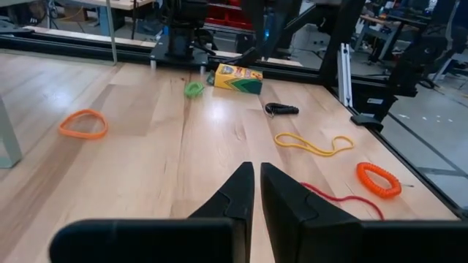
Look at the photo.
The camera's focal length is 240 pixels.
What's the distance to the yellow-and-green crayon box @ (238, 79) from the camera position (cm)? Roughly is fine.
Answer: Roughly 47 cm.
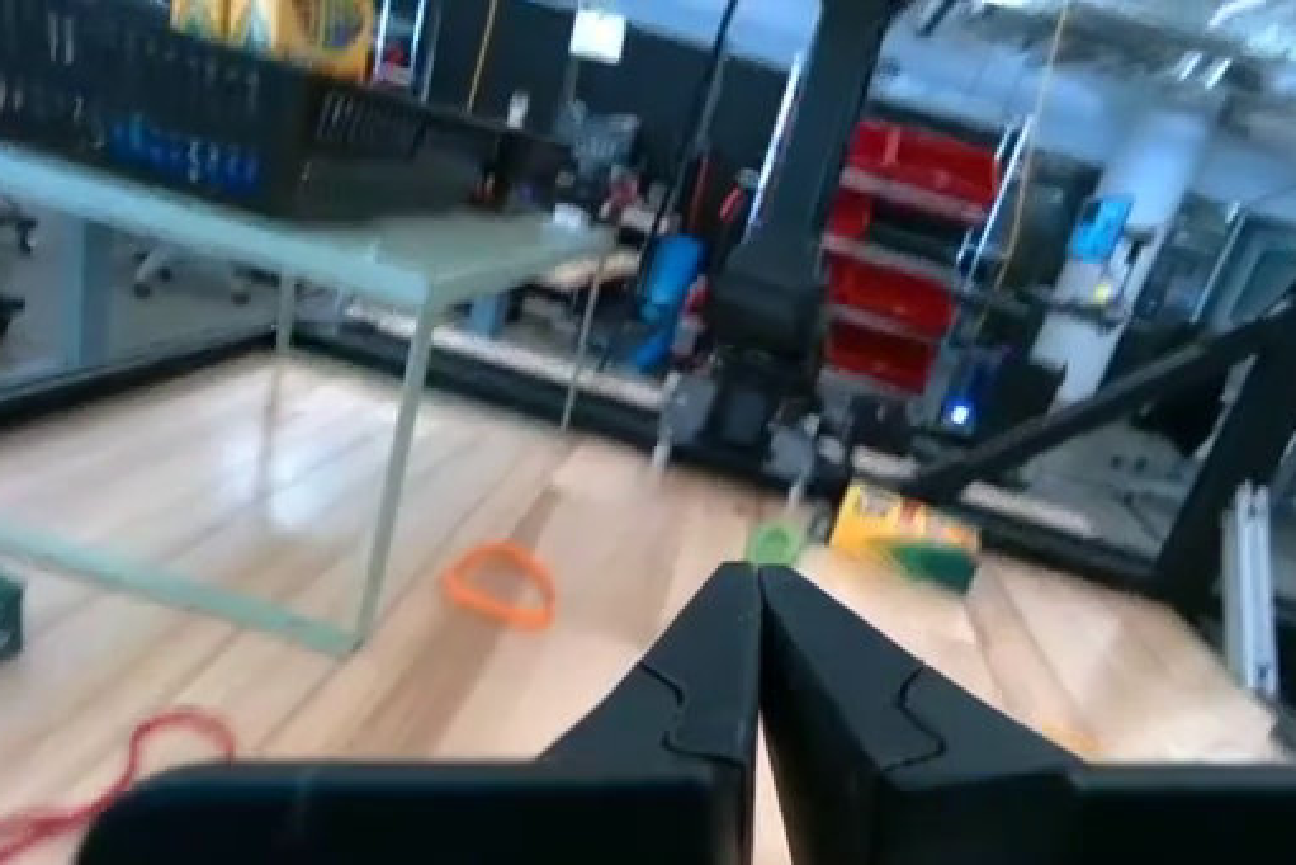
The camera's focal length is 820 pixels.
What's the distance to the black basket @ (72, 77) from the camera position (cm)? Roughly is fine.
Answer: Roughly 27 cm.
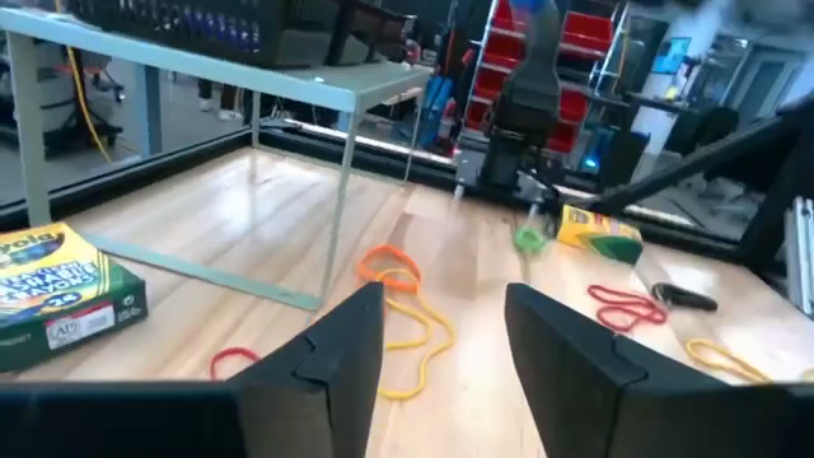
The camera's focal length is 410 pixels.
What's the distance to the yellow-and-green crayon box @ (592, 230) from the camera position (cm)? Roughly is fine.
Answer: Roughly 50 cm.
